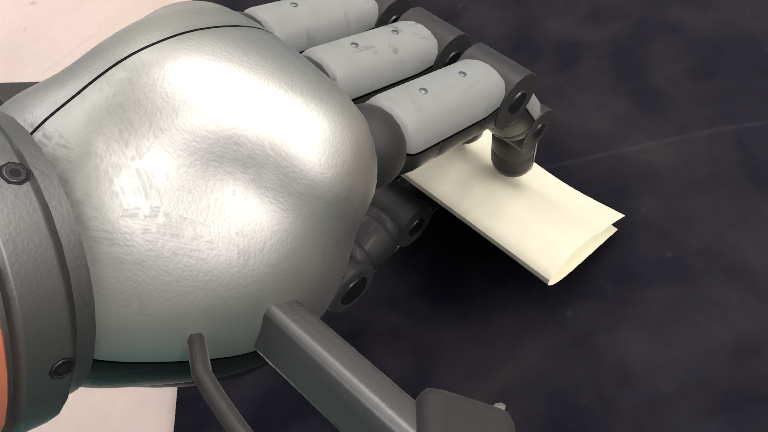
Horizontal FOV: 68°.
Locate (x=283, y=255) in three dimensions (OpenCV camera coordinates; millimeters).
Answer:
(-19, 7, 106)

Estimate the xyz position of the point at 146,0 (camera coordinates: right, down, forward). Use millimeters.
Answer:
(-145, -131, 350)

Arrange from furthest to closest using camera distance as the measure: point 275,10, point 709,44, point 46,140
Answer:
point 709,44, point 275,10, point 46,140

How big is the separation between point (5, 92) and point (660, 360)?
0.220 m

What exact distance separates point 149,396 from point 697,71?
0.278 meters

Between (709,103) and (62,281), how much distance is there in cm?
25.5

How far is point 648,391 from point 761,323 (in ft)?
0.158

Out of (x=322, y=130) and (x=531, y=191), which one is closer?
(x=322, y=130)

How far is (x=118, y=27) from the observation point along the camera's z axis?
345 mm

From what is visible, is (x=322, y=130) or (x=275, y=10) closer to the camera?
(x=322, y=130)

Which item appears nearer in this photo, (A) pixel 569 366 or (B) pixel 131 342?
(B) pixel 131 342

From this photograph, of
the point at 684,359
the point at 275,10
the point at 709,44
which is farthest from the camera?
the point at 709,44

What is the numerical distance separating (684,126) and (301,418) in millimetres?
200

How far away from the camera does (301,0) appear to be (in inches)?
6.05

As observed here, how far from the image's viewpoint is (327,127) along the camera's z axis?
0.107 m

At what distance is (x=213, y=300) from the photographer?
0.331 ft

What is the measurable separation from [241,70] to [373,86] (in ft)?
0.150

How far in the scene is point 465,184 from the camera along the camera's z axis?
0.194 m

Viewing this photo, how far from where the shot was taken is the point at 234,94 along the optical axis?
101 millimetres

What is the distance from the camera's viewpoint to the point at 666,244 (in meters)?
0.226

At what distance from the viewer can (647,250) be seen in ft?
0.744

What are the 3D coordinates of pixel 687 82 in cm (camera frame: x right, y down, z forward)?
(13.4, -5.9, 25.3)

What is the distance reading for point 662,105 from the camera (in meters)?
0.251
